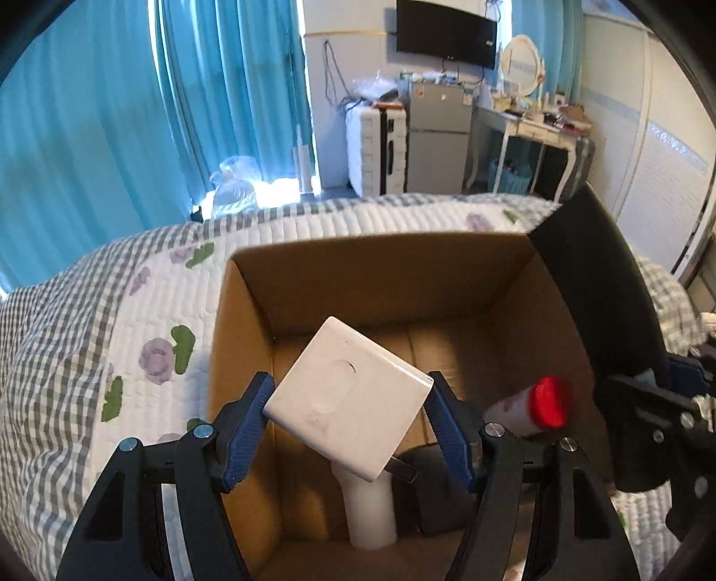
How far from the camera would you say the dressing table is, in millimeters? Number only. 1114
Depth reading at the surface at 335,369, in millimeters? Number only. 89
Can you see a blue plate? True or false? False
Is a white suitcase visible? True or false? True
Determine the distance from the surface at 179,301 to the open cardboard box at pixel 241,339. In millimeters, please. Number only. 152
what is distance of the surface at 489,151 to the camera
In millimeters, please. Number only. 1508
